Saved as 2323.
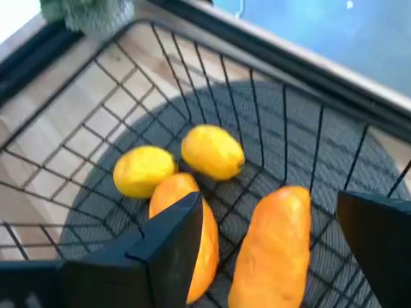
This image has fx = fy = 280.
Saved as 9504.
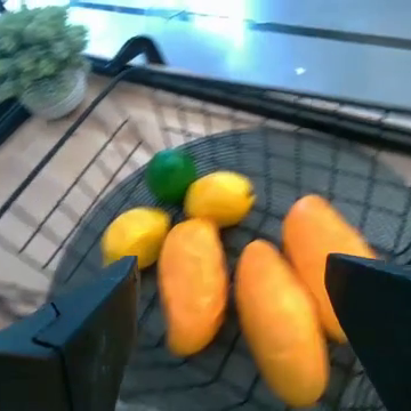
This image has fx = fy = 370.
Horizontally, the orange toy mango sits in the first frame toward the right.
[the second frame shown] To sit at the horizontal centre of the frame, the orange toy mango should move left.
